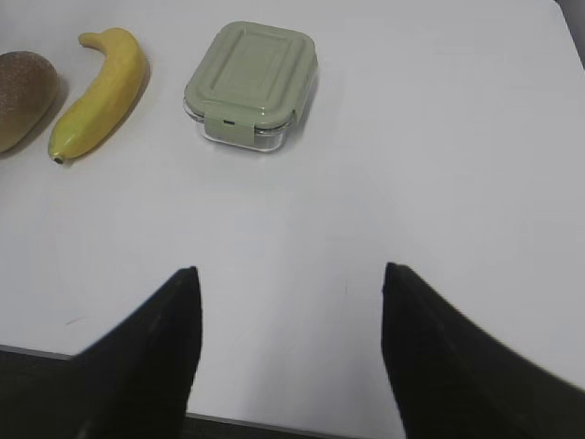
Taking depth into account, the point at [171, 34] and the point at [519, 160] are 41.7 cm apart.
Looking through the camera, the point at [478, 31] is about 57.0 cm away.
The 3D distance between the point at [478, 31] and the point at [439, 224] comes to 30.7 cm.
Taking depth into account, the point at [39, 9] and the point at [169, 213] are 36.0 cm apart.
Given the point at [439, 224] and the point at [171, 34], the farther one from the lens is the point at [171, 34].
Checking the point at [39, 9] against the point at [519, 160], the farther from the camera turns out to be the point at [39, 9].
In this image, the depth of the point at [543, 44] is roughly 56.0 cm.
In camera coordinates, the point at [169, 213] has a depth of 40.8 cm.
